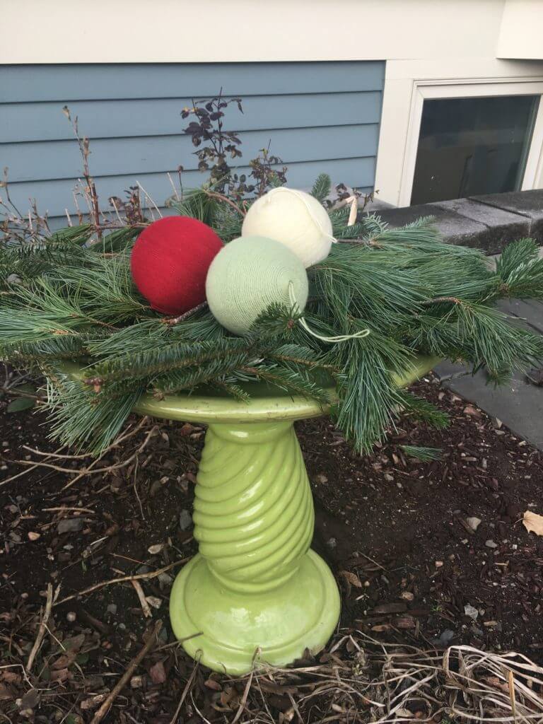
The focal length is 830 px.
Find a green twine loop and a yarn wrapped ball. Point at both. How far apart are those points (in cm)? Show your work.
Green twine loop: pixel (320, 336), depth ≈ 118.6 cm
Yarn wrapped ball: pixel (253, 281), depth ≈ 117.7 cm
Offset across the image ≈ 12.3 cm
Depth offset = 118.6 - 117.7 = 0.9 cm
Distance = √(offset across the image² + depth offset²) = √(12.3² + 0.9²) = 12.3 cm
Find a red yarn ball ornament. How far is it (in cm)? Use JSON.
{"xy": [174, 263], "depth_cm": 126.6}
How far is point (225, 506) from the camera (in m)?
1.532
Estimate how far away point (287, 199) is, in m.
1.328
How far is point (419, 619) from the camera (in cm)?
171.2
